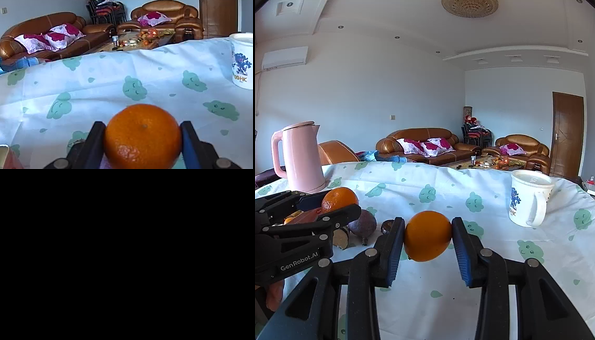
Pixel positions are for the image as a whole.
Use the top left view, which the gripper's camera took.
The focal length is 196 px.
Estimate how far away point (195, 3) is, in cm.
395.9
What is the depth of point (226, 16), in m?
3.937
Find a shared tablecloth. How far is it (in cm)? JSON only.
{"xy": [148, 75], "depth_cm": 40.0}
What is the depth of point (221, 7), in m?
3.891
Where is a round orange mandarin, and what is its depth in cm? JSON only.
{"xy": [142, 141], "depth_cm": 9.7}
